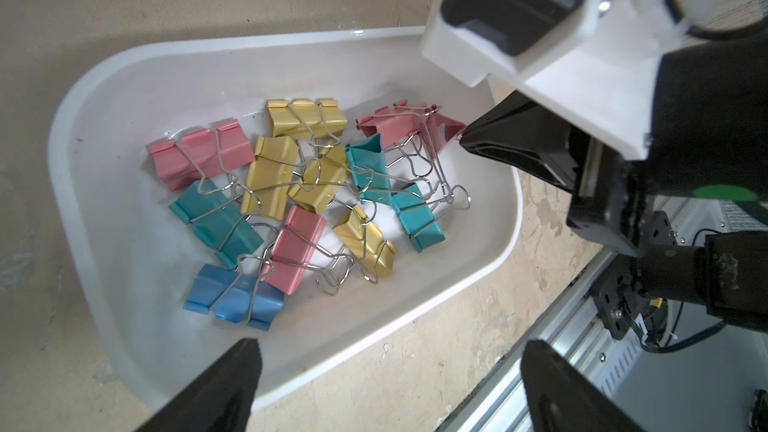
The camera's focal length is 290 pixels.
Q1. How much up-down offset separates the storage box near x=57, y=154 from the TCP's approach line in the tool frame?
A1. Up by 2.0 inches.

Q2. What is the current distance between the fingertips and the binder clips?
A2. 5.0 inches.

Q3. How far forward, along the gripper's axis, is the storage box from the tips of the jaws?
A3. 1.5 inches.

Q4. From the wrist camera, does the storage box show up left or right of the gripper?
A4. Left.

